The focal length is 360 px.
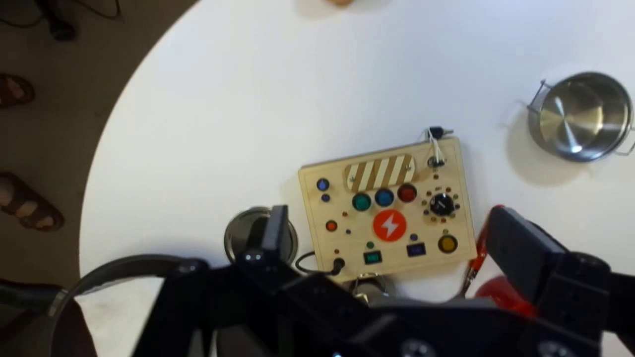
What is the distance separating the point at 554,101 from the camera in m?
0.409

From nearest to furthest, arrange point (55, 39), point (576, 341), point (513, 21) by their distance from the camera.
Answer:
1. point (576, 341)
2. point (513, 21)
3. point (55, 39)

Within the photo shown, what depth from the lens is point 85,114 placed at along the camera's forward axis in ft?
4.145

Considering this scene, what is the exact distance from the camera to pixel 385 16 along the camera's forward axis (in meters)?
0.439

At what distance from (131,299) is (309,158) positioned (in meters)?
0.310

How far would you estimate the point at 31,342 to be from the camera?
1.423 metres

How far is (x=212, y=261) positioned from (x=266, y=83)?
25.5cm

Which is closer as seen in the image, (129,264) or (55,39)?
(129,264)

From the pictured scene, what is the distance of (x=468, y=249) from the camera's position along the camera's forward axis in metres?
0.432

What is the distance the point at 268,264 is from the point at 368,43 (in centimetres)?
39.2

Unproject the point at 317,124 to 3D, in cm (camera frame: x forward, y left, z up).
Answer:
(46.5, 0.1, 7.0)

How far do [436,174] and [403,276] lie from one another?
0.143 meters

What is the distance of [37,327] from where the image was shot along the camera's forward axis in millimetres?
1410

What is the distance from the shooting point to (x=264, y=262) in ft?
0.370

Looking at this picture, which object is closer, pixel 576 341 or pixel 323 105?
pixel 576 341

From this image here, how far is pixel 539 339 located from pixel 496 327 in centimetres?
1.5

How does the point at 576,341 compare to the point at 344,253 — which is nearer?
the point at 576,341

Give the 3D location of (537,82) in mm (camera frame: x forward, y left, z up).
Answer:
(433, -261, 115)

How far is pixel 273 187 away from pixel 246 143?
0.222 ft

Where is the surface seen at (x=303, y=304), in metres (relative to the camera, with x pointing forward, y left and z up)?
(0.089, 0.004, -0.031)

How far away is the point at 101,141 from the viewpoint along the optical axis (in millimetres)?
497

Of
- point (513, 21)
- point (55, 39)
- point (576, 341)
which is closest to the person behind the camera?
point (576, 341)

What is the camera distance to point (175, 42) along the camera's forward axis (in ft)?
1.532
